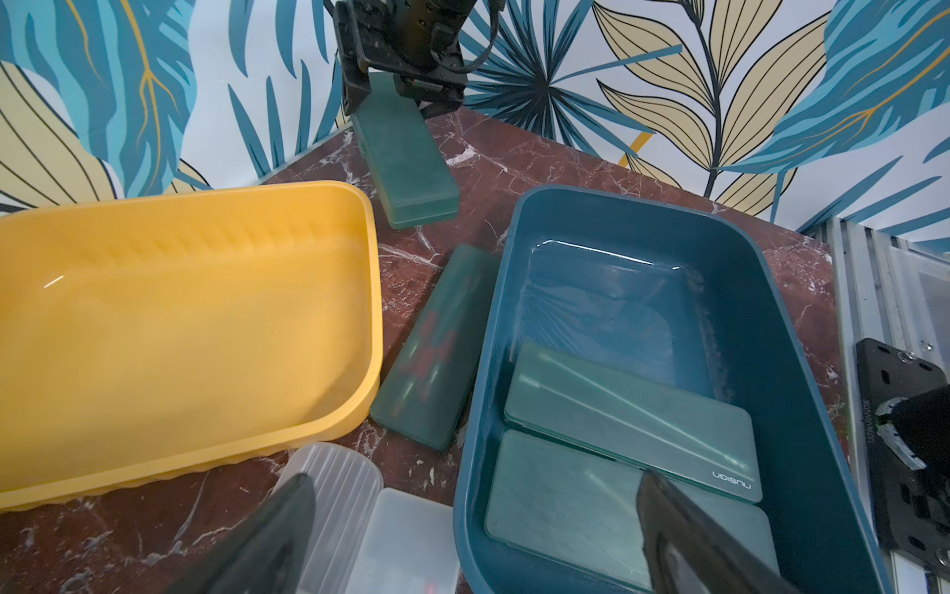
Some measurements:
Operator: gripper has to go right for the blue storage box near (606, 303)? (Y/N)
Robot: Y.
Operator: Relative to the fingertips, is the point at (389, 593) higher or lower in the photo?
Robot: Lower.
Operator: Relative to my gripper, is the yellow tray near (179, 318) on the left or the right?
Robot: left
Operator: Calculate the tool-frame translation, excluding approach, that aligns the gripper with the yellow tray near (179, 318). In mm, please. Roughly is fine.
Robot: left 291 / down 79
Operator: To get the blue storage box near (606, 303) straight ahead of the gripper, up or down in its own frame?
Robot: down
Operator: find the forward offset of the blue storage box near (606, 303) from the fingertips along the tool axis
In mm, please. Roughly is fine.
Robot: 265
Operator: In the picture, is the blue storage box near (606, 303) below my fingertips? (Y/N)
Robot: N.
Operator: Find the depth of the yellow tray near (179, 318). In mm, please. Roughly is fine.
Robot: 328
